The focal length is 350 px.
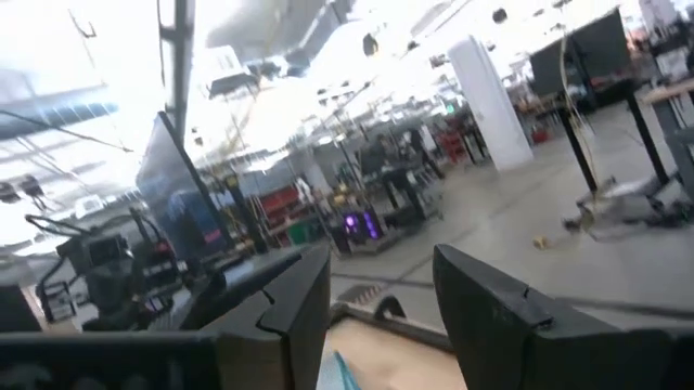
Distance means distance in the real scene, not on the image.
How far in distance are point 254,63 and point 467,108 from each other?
347.1 cm

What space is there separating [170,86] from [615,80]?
442.6cm

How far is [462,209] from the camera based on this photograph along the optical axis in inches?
200.40

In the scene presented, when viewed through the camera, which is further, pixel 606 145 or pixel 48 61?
pixel 606 145

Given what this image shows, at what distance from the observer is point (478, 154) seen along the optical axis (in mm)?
5976

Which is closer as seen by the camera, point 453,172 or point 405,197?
point 405,197

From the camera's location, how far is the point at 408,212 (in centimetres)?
528.3

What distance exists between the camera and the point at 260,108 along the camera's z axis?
5.236 meters

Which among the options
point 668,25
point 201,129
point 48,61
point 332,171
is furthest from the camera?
point 332,171

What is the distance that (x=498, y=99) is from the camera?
17.068ft

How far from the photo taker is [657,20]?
3.036 m

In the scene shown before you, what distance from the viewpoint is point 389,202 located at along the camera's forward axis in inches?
217.45

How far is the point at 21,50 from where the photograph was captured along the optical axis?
3431 millimetres

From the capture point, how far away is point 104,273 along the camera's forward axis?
20.81 inches

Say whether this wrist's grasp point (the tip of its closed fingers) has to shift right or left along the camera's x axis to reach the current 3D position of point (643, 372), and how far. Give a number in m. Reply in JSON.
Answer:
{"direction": "right", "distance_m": 0.024}

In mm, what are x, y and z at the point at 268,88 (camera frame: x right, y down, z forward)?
(-1170, -1598, 5156)

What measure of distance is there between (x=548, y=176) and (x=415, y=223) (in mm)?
1944

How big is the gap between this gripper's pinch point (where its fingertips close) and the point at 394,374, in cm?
49.8

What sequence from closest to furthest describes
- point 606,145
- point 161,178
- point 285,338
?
1. point 285,338
2. point 161,178
3. point 606,145

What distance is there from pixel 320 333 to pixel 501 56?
5.820 metres

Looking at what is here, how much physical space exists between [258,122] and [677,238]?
4.828 m

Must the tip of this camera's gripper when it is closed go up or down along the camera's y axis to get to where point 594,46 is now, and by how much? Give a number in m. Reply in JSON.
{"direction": "up", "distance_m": 1.120}

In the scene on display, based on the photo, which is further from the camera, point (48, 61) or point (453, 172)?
point (453, 172)

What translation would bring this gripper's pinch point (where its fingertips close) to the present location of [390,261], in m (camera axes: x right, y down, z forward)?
(0.511, 0.767, 4.153)

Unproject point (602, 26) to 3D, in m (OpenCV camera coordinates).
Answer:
(1.813, -1.215, 2.473)

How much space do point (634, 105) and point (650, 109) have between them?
9.34 inches

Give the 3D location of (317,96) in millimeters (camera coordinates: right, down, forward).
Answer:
(-481, -1566, 5498)
